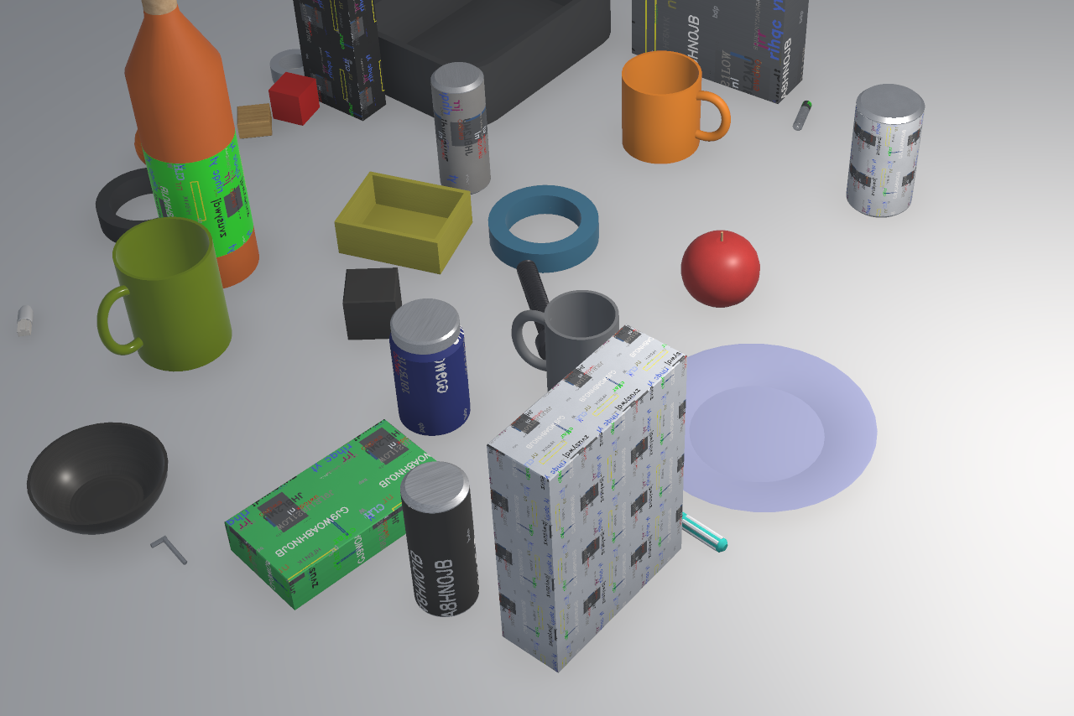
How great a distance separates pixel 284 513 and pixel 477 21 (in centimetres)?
81.0

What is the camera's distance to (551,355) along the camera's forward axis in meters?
1.507

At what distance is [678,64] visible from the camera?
5.964 feet

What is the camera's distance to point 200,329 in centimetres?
158.5

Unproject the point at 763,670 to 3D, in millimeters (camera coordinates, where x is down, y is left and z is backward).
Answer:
(243, -176, -1337)

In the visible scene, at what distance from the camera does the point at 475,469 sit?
1.503 metres

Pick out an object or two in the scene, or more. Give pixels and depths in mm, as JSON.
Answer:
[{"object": "can", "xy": [884, 150], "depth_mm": 1674}, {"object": "bowl", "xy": [98, 478], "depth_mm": 1506}]

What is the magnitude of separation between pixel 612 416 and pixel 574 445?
4.0 centimetres

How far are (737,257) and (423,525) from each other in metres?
0.458

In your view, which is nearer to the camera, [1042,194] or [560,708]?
[560,708]

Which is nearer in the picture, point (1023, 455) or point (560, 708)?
point (560, 708)

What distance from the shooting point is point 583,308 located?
1533 millimetres

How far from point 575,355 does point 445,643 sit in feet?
0.918

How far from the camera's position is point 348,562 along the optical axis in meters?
1.415

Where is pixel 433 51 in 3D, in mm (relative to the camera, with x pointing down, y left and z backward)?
(-353, 119, -1981)

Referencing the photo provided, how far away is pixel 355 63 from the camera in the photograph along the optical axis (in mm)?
1839

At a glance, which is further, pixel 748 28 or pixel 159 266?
pixel 748 28

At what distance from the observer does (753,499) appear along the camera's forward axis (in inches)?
57.06
